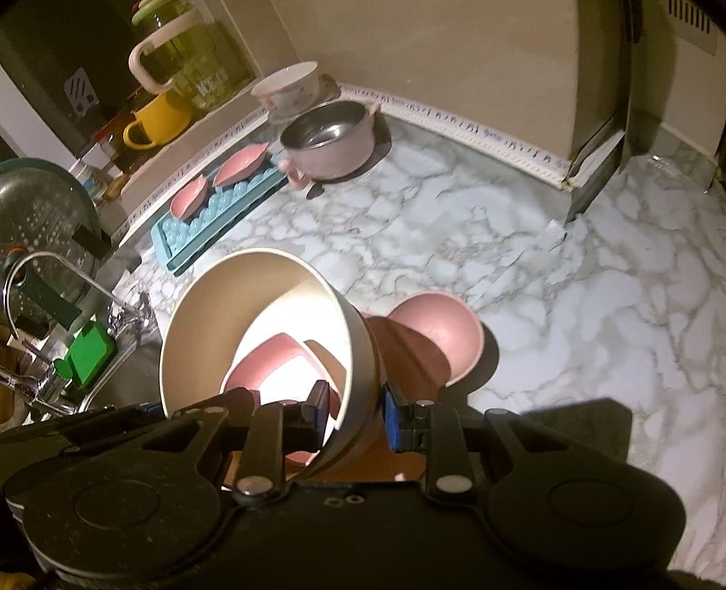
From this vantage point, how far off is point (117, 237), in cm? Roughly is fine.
49
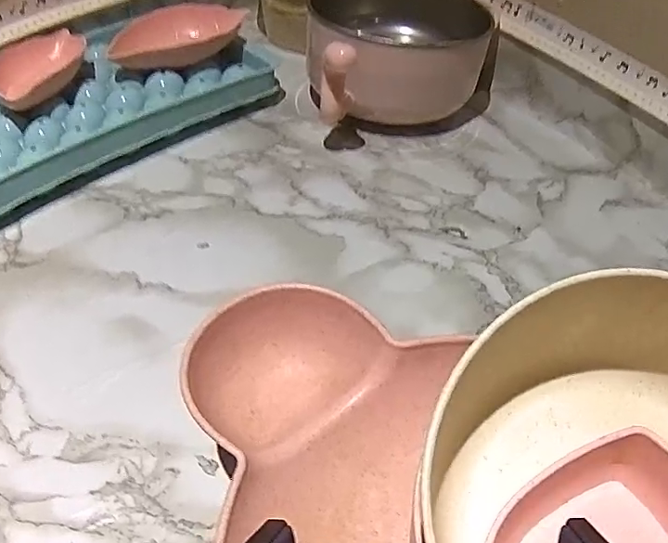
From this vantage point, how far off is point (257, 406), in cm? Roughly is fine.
25
